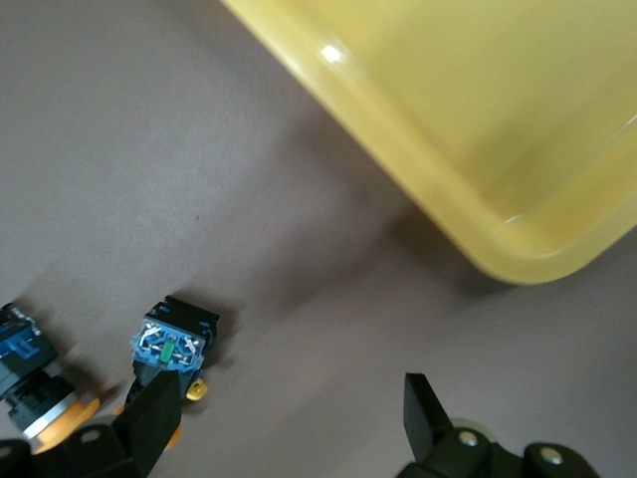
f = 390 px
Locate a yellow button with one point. (x=172, y=344)
